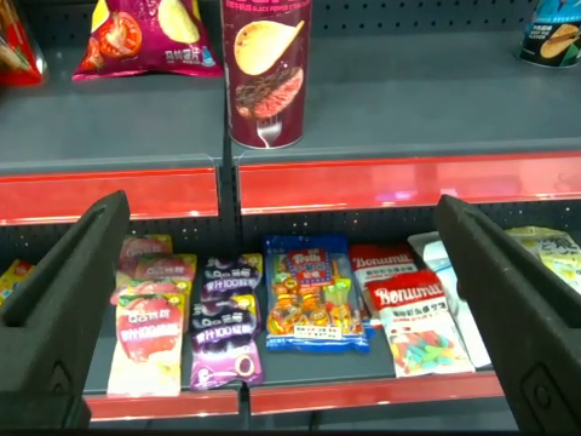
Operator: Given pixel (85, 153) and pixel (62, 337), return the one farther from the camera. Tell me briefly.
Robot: Pixel (85, 153) is further away.
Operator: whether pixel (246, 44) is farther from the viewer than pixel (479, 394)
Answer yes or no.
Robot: no
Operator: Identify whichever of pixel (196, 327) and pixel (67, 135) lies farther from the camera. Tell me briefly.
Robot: The more distant is pixel (196, 327).
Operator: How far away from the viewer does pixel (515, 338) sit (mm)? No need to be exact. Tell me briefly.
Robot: I'd estimate 94 millimetres.
